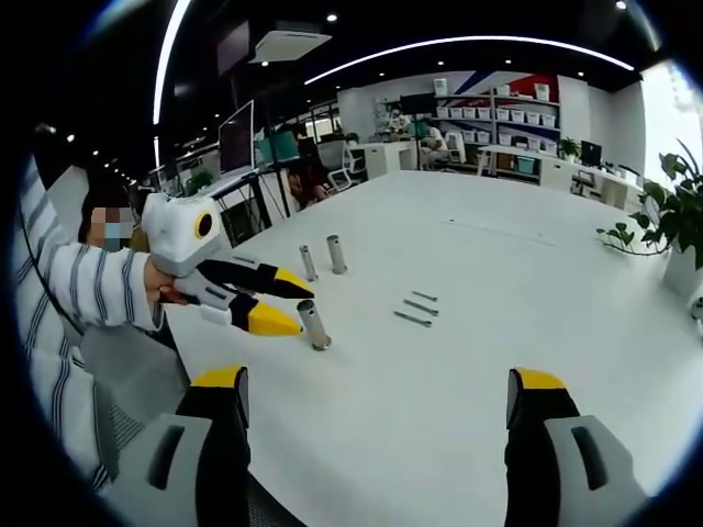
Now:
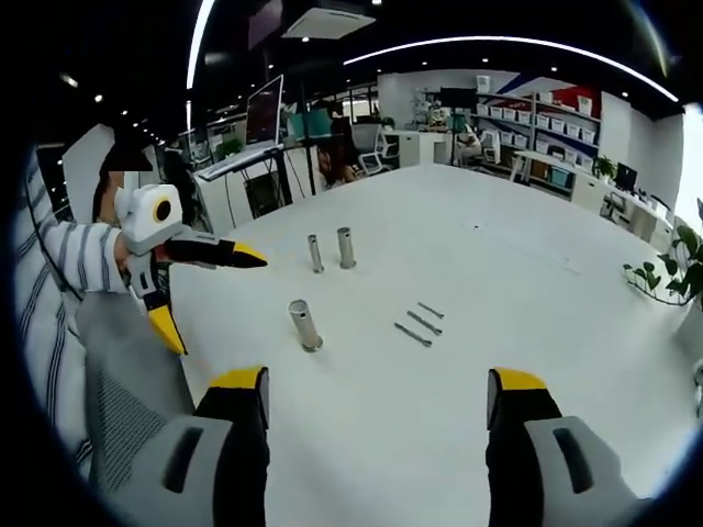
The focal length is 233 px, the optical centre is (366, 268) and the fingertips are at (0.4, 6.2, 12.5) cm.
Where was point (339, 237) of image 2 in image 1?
[329, 244]
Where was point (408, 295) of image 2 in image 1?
[401, 286]
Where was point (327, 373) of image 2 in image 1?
[338, 369]
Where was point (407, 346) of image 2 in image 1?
[408, 330]
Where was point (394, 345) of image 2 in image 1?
[396, 331]
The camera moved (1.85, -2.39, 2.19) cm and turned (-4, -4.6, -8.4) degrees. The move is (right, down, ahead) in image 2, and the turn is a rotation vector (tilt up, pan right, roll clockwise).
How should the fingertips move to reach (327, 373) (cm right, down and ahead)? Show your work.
Match in image 1: (338, 369)
Lens distortion: too large to triangulate
Estimated depth: about 22.5 cm
Right of the camera: about -4.1 cm
Down from the camera: about 11.0 cm
From the fingertips = (right, down, depth) - fingertips = (-4.1, 11.0, 22.5) - (0.4, 6.2, 12.5) = (-4.5, 4.8, 10.0) cm
Between the fingers? no
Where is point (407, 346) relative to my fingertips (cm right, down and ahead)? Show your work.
Match in image 1: (408, 330)
Lens distortion: too large to triangulate
Estimated depth: about 24.8 cm
Right of the camera: about 4.5 cm
Down from the camera: about 8.7 cm
From the fingertips = (right, down, depth) - fingertips = (4.5, 8.7, 24.8) - (0.4, 6.2, 12.5) = (4.1, 2.5, 12.3) cm
Between the fingers? no
